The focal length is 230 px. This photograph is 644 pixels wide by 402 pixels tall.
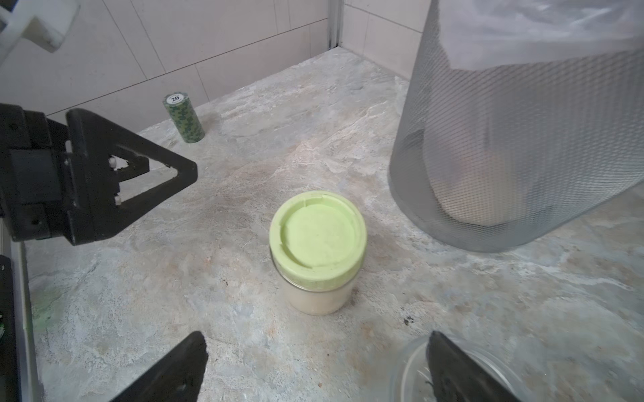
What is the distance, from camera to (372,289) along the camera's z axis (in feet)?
0.87

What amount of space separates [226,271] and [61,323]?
18.4cm

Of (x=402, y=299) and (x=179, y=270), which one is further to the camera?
(x=179, y=270)

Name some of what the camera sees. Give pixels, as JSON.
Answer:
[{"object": "lidless clear glass jar", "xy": [408, 376]}]

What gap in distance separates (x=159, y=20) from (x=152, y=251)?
1.337 feet

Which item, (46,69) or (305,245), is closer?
(305,245)

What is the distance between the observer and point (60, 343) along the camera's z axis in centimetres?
24.2

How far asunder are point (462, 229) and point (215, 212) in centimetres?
33.6

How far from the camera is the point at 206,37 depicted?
0.48m

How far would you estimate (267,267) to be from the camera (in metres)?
0.28

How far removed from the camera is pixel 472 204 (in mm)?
254

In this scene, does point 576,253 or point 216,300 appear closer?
point 216,300

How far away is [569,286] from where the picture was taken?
26.4 cm

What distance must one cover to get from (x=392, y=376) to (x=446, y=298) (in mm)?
102

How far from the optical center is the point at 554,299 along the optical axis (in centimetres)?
25.6

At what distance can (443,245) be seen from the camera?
0.29 m

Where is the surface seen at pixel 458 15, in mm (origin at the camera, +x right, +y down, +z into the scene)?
(89, -112, 137)

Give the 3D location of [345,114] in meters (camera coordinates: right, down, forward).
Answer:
(0.068, -0.185, 0.454)
